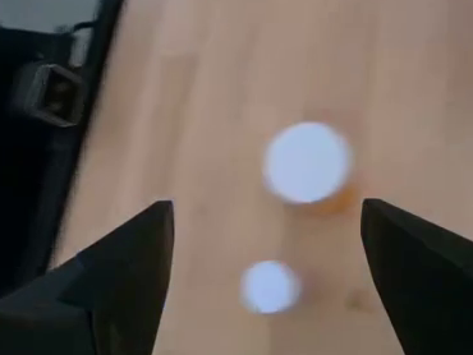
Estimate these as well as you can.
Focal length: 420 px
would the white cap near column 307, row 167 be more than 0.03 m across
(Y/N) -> Y
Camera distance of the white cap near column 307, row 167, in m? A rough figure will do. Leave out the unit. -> 0.22
